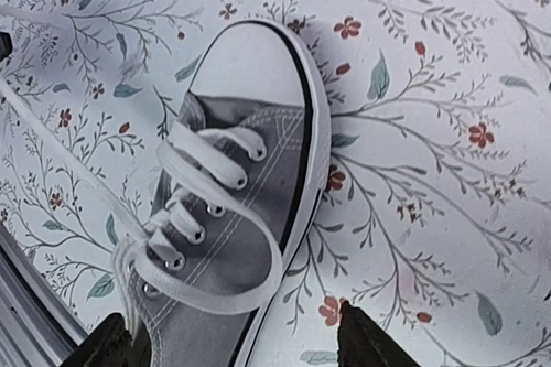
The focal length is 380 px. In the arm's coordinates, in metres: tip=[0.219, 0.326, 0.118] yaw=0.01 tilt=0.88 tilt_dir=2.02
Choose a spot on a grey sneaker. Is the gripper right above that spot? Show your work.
Grey sneaker: at (244, 155)
Going straight down, the gripper lands at: (328, 291)
Offset right in the picture: about -0.025 m
Offset up in the picture: about 0.069 m
Picture right, in the arm's axes = (cos(yaw), sin(yaw)) = (cos(0.01), sin(0.01)) = (1.000, 0.010)
Picture up, in the arm's axes = (-sin(yaw), cos(yaw)) = (-0.010, 1.000)
Move = offset right * picture right + offset up * picture up = -0.025 * (1.000, 0.010) + 0.069 * (-0.010, 1.000) = (-0.026, 0.069) m
New position = tip + move = (0.219, 0.326) + (-0.026, 0.069) = (0.193, 0.395) m
Distance to move = sqrt((-0.026)^2 + 0.069^2) = 0.074 m
Lined up (within 0.02 m)? 0.074 >= 0.02, so no
